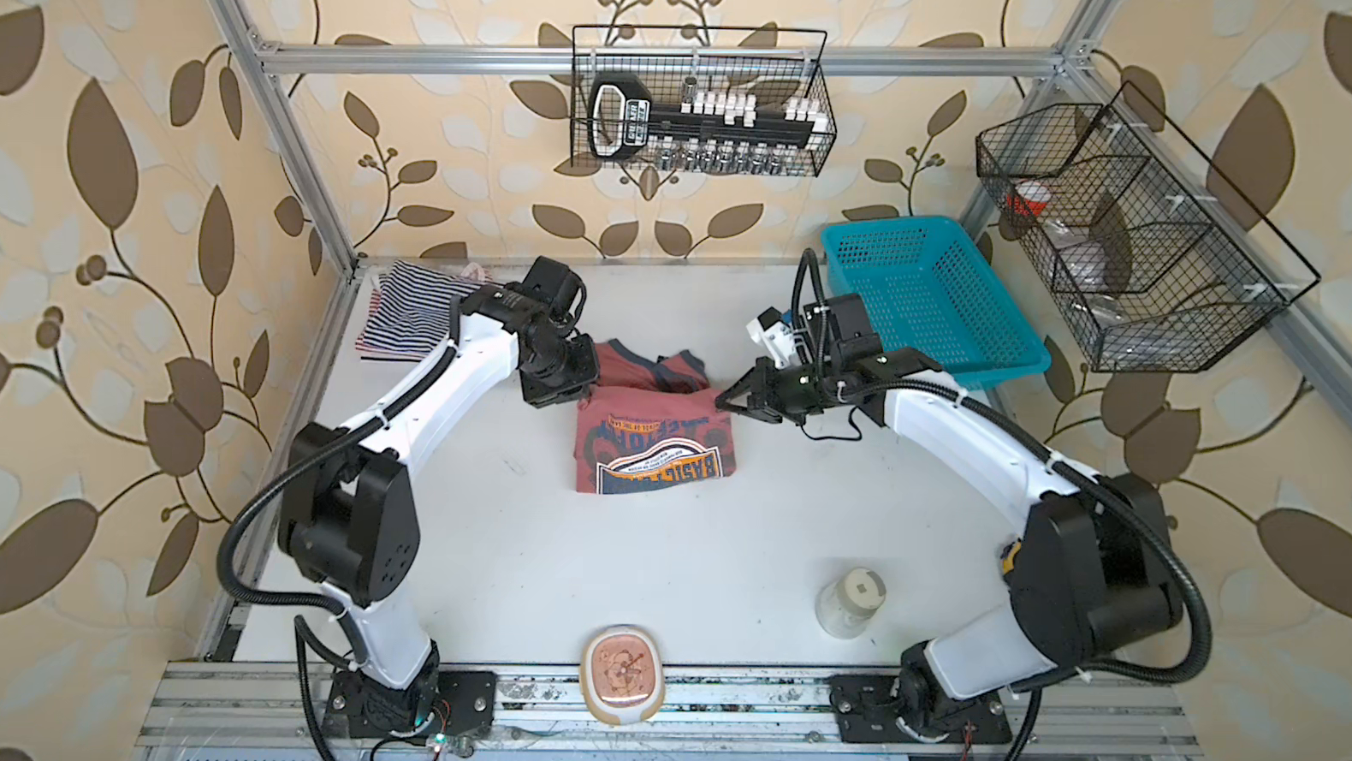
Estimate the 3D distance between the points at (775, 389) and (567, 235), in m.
0.590
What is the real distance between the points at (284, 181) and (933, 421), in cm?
103.6
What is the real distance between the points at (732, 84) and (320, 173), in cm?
72.5
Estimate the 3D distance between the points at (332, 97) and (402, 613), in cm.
79.4
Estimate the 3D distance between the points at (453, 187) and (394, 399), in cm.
69.6
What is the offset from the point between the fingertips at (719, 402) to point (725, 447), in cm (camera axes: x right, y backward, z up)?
1.3, -2.6, -6.5
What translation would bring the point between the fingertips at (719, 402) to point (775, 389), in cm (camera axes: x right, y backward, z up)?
5.3, 8.8, 2.6
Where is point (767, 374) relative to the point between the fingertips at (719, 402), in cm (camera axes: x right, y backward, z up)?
4.4, 8.7, 4.5
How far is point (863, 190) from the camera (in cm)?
113.1
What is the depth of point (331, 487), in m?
0.520
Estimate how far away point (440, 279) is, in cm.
111.9
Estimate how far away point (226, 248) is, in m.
0.917
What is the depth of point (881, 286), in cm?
119.4
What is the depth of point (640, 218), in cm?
119.3
